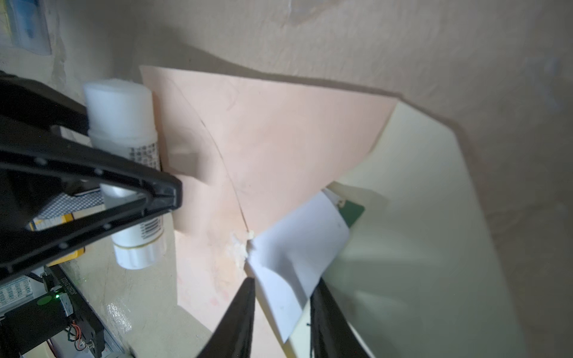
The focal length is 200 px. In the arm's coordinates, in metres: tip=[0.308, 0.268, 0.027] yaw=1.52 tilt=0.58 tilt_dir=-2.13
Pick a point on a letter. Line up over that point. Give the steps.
Letter: pixel (297, 245)
Where the gripper would land: (286, 284)
Offset right in the picture ≈ 0.006 m
Offset up in the picture ≈ 0.021 m
Picture right, in the arm's axes = (cos(yaw), sin(yaw)) = (cos(1.52), sin(1.52)) = (0.051, 0.999)
Picture up, in the arm's axes = (-sin(yaw), cos(yaw)) = (-0.999, 0.051)
Move = offset right × picture right + offset up × picture up = 0.006 × (0.051, 0.999) + 0.021 × (-0.999, 0.051) = (-0.021, 0.007) m
Target = tip + move = (0.308, 0.268) + (-0.021, 0.007) = (0.287, 0.275) m
Length of the move = √((-0.021)² + 0.007²) = 0.022 m
Lined up before the move (within 0.02 m)? 0.022 ≥ 0.02, so no
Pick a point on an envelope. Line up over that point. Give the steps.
Envelope: pixel (279, 139)
Where the gripper would land: (286, 284)
Offset right in the picture ≈ -0.003 m
Offset up in the picture ≈ 0.065 m
Picture right, in the arm's axes = (cos(yaw), sin(yaw)) = (cos(1.52), sin(1.52)) = (0.051, 0.999)
Picture up, in the arm's axes = (-sin(yaw), cos(yaw)) = (-0.999, 0.051)
Move = offset right × picture right + offset up × picture up = -0.003 × (0.051, 0.999) + 0.065 × (-0.999, 0.051) = (-0.065, 0.000) m
Target = tip + move = (0.308, 0.268) + (-0.065, 0.000) = (0.243, 0.268) m
Length of the move = √((-0.065)² + 0.000²) = 0.065 m
Lined up before the move (within 0.02 m)? 0.065 ≥ 0.02, so no
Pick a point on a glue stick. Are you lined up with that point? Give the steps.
Glue stick: pixel (121, 118)
Where the gripper would land: (286, 284)
Offset right in the picture ≈ -0.059 m
Offset up in the picture ≈ 0.073 m
Picture right, in the arm's axes = (cos(yaw), sin(yaw)) = (cos(1.52), sin(1.52)) = (0.051, 0.999)
Picture up, in the arm's axes = (-sin(yaw), cos(yaw)) = (-0.999, 0.051)
Move = offset right × picture right + offset up × picture up = -0.059 × (0.051, 0.999) + 0.073 × (-0.999, 0.051) = (-0.076, -0.055) m
Target = tip + move = (0.308, 0.268) + (-0.076, -0.055) = (0.232, 0.213) m
Length of the move = √((-0.076)² + (-0.055)²) = 0.094 m
Lined up (within 0.02 m)? 0.094 ≥ 0.02, so no
